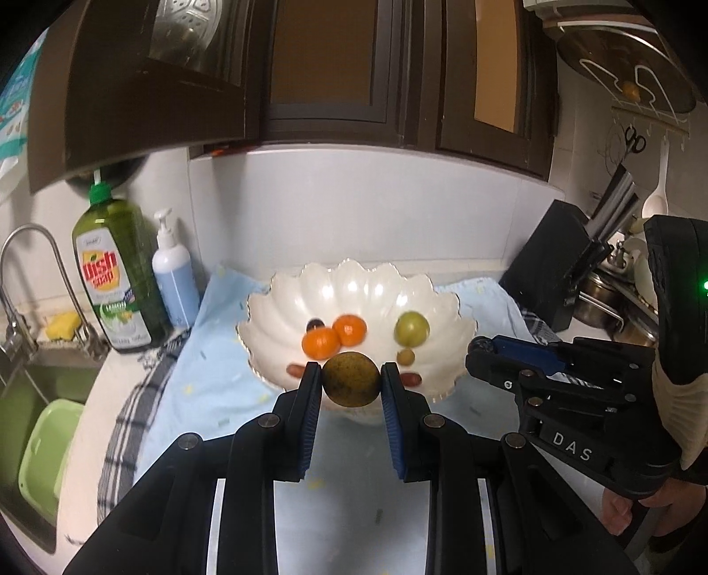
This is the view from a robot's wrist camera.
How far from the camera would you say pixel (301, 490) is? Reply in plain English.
In this image, the depth of pixel (301, 490) is roughly 7.9 in.
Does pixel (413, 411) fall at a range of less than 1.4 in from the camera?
nope
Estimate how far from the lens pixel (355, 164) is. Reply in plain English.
Pixel (355, 164) appears at a camera distance of 14.5 in.
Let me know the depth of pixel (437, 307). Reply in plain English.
In camera coordinates, pixel (437, 307) has a depth of 14.8 in.
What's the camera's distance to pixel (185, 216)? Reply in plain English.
From the lens, pixel (185, 216) is about 13.5 in away.
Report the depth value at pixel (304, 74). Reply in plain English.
The depth of pixel (304, 74) is 15.1 in.
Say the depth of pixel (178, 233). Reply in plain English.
Pixel (178, 233) appears at a camera distance of 13.9 in.
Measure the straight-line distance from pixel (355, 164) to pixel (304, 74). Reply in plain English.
Pixel (355, 164) and pixel (304, 74) are 10.0 in apart.
